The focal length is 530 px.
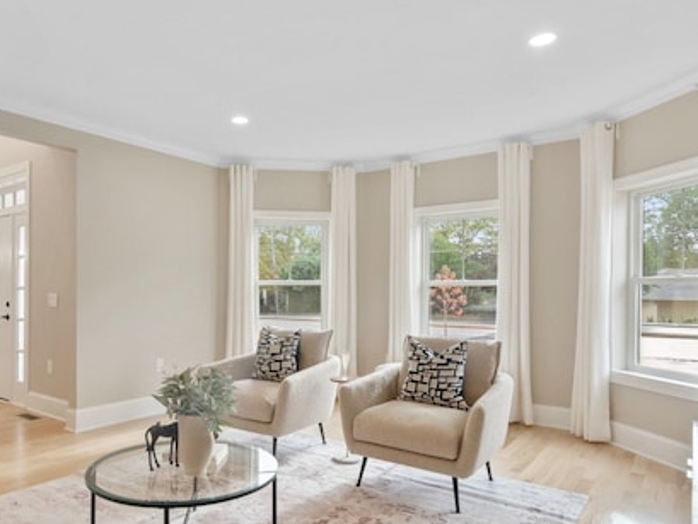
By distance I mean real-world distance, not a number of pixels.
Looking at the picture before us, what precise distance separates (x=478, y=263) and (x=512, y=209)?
0.65m

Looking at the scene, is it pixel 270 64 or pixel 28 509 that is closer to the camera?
pixel 28 509

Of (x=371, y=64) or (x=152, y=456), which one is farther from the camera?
(x=371, y=64)

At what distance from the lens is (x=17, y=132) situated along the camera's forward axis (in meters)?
3.79

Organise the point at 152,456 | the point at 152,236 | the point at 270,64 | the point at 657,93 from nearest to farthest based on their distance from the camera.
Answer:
the point at 152,456
the point at 270,64
the point at 657,93
the point at 152,236

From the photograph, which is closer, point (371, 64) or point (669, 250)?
point (371, 64)

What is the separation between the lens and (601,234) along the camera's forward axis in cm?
448

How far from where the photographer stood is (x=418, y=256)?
569 centimetres

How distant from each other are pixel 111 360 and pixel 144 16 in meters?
3.00

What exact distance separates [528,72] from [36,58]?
307cm

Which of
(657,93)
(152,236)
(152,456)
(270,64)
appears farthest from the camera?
(152,236)

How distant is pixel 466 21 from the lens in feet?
9.67

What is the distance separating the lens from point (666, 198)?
4.32 metres

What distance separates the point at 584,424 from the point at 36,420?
4.66 meters

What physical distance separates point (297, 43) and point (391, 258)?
2.91 meters

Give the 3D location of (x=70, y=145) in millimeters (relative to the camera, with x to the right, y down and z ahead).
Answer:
(-2311, -964, 4199)

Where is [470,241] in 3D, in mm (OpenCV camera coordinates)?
(1163, -189, 5528)

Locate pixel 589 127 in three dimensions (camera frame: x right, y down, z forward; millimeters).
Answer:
(1880, -1062, 4647)

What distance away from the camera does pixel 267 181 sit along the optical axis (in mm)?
5802

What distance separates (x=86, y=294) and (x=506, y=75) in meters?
3.61

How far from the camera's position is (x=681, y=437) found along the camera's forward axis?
395cm

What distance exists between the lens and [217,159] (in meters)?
5.64

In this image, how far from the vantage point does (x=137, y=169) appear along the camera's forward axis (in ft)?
15.8
